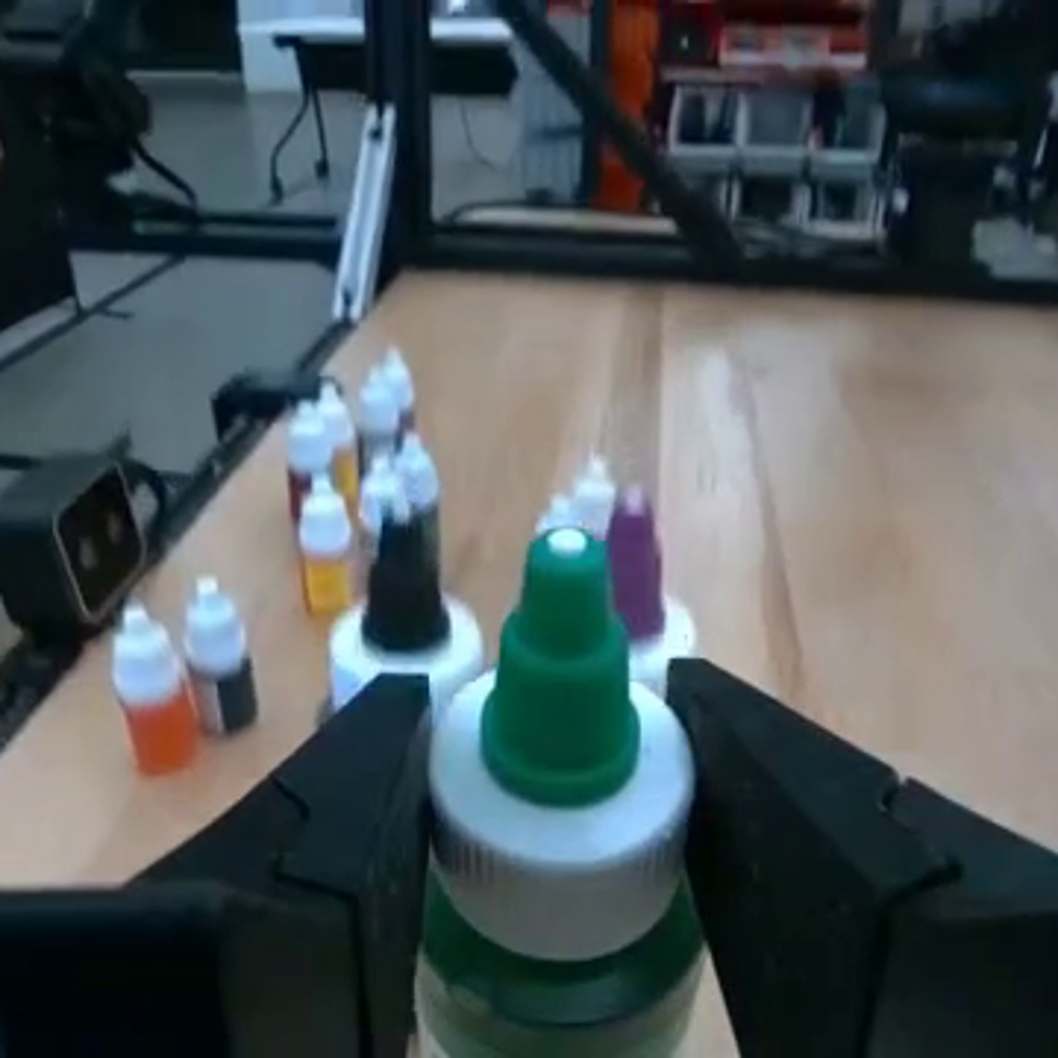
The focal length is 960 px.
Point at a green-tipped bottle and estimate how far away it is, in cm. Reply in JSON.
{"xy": [559, 968], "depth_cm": 9.0}
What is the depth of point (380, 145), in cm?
62.0
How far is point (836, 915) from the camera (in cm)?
6.7
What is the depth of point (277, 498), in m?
0.402
